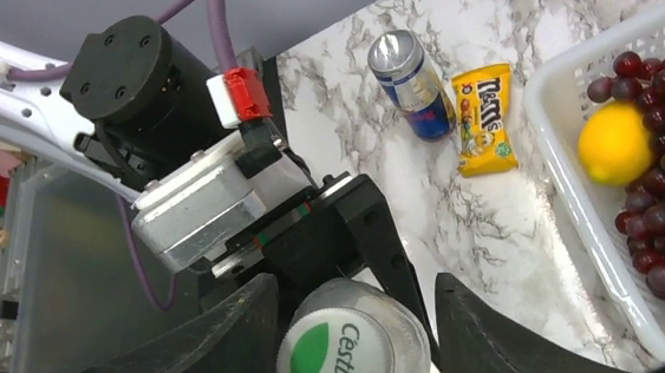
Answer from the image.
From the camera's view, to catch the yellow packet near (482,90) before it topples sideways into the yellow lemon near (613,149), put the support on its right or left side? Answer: right
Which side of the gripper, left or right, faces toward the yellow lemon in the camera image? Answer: right
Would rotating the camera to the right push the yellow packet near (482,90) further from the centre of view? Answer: no
